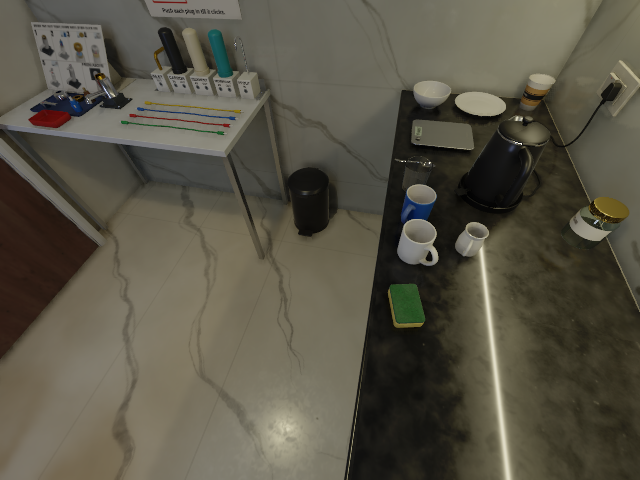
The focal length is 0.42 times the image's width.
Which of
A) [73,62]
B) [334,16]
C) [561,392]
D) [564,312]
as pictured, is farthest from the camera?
[73,62]

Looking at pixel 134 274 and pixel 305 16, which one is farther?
pixel 134 274

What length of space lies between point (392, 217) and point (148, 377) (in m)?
1.42

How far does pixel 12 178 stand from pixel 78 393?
110.6cm

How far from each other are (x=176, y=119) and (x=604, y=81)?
159.2 cm

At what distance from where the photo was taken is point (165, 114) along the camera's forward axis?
4.433 ft

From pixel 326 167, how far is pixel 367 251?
23.31 inches

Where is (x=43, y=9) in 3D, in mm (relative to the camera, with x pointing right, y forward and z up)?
(-1392, 1435, 1161)

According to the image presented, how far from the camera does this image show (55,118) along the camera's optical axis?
135.9 centimetres

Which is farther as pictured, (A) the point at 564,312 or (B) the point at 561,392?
(A) the point at 564,312

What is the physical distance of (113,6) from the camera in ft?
4.41

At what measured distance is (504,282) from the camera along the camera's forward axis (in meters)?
0.71

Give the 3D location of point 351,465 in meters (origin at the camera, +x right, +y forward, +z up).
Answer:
(0.056, 0.503, -0.398)

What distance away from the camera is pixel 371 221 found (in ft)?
6.48

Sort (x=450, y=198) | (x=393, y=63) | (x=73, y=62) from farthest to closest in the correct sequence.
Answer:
(x=73, y=62) > (x=393, y=63) > (x=450, y=198)

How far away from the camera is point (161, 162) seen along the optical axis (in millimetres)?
2125

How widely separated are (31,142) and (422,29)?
6.696 ft

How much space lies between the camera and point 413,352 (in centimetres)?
61.5

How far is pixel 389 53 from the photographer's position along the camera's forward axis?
122.7 cm

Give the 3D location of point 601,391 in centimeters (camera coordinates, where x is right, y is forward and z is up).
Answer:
(55.0, 55.7, -29.6)

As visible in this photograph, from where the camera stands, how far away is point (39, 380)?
142.3 cm

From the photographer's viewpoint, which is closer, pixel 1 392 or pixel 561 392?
pixel 561 392

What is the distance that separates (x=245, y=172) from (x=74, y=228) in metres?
1.09
